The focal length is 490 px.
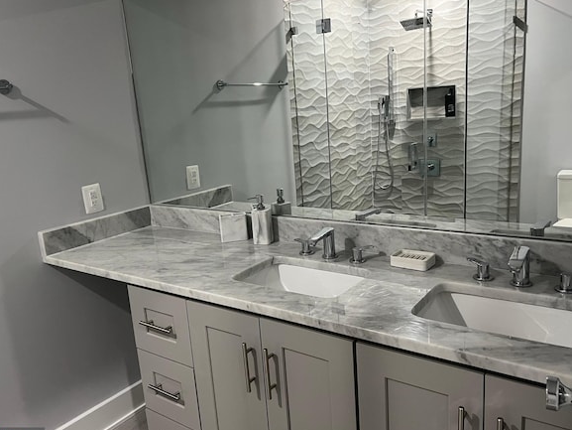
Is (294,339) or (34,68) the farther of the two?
(34,68)

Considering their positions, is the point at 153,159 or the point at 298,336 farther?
the point at 153,159

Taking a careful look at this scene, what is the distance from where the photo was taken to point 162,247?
6.49 ft

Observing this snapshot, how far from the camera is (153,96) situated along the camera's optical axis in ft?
7.40

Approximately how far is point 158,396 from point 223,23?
1.46 m

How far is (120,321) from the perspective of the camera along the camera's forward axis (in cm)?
229

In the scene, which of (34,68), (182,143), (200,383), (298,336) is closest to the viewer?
(298,336)

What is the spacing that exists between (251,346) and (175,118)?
1.24m

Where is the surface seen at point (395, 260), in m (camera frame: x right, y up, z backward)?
(0.34, -0.14, -1.55)

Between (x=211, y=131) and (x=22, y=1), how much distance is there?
2.77ft

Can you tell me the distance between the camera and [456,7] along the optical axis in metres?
1.45

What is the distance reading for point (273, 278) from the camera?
1721 mm

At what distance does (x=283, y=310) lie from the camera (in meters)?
1.27

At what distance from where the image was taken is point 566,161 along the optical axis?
132cm

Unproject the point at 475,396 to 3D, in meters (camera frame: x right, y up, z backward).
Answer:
(0.39, -0.38, -1.03)

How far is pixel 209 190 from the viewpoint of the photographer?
2.21 meters

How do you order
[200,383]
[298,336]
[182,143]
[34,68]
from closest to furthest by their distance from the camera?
[298,336], [200,383], [34,68], [182,143]

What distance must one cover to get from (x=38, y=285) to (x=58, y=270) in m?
0.10

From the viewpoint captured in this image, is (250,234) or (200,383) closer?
(200,383)

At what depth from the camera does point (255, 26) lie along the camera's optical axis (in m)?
1.90

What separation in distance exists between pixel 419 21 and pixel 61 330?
5.91 feet

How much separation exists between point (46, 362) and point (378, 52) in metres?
1.75

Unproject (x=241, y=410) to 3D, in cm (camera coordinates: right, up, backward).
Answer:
(-13, -59, -148)
